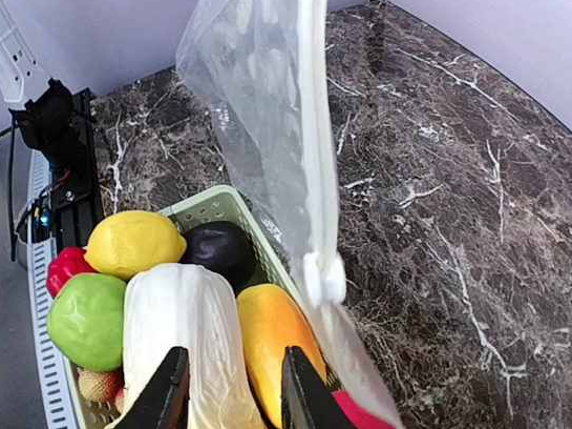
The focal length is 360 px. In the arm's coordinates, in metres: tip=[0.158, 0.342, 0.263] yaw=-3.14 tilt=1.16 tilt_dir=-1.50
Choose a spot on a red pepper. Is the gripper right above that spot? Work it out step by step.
Red pepper: at (70, 263)
Going straight down, the gripper lands at: (274, 404)
Offset right in the image ≈ -0.173 m
Offset up in the image ≈ 0.112 m
Image right, in the arm's axes = (cos(yaw), sin(yaw)) = (cos(-3.14), sin(-3.14)) = (-1.000, -0.002)
Image up, in the arm's axes = (-sin(yaw), cos(yaw)) = (0.002, -1.000)
Move = offset right × image right + offset up × image up = -0.173 × (-1.000, -0.002) + 0.112 × (0.002, -1.000) = (0.173, -0.112) m
New position = tip + move = (0.158, 0.342) + (0.173, -0.112) = (0.331, 0.230) m
Distance to move = √(0.173² + (-0.112)²) = 0.206 m
Lined up (within 0.02 m)? 0.206 ≥ 0.02, so no
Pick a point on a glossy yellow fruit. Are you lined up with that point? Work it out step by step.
Glossy yellow fruit: at (273, 325)
Going straight down, the gripper lands at: (274, 404)
Offset right in the image ≈ 0.001 m
Offset up in the image ≈ 0.056 m
Image right, in the arm's axes = (cos(yaw), sin(yaw)) = (cos(-3.14), sin(-3.14)) = (-1.000, -0.002)
Image up, in the arm's axes = (-sin(yaw), cos(yaw)) = (0.002, -1.000)
Move = offset right × image right + offset up × image up = 0.001 × (-1.000, -0.002) + 0.056 × (0.002, -1.000) = (-0.001, -0.056) m
New position = tip + move = (0.158, 0.342) + (-0.001, -0.056) = (0.157, 0.286) m
Distance to move = √((-0.001)² + (-0.056)²) = 0.056 m
Lined up (within 0.02 m)? 0.056 ≥ 0.02, so no
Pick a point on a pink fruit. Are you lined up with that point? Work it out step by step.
Pink fruit: at (99, 386)
Going straight down, the gripper lands at: (274, 404)
Offset right in the image ≈ -0.140 m
Offset up in the image ≈ 0.011 m
Image right, in the arm's axes = (cos(yaw), sin(yaw)) = (cos(-3.14), sin(-3.14)) = (-1.000, -0.002)
Image up, in the arm's axes = (-sin(yaw), cos(yaw)) = (0.002, -1.000)
Move = offset right × image right + offset up × image up = -0.140 × (-1.000, -0.002) + 0.011 × (0.002, -1.000) = (0.140, -0.011) m
New position = tip + move = (0.158, 0.342) + (0.140, -0.011) = (0.298, 0.331) m
Distance to move = √(0.140² + (-0.011)²) = 0.140 m
Lined up (within 0.02 m)? 0.140 ≥ 0.02, so no
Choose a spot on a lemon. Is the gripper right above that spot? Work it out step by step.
Lemon: at (133, 241)
Going straight down, the gripper lands at: (274, 404)
Offset right in the image ≈ -0.107 m
Offset up in the image ≈ 0.125 m
Image right, in the arm's axes = (cos(yaw), sin(yaw)) = (cos(-3.14), sin(-3.14)) = (-1.000, -0.002)
Image up, in the arm's axes = (-sin(yaw), cos(yaw)) = (0.002, -1.000)
Move = offset right × image right + offset up × image up = -0.107 × (-1.000, -0.002) + 0.125 × (0.002, -1.000) = (0.107, -0.125) m
New position = tip + move = (0.158, 0.342) + (0.107, -0.125) = (0.265, 0.217) m
Distance to move = √(0.107² + (-0.125)²) = 0.165 m
Lined up (within 0.02 m)? 0.165 ≥ 0.02, so no
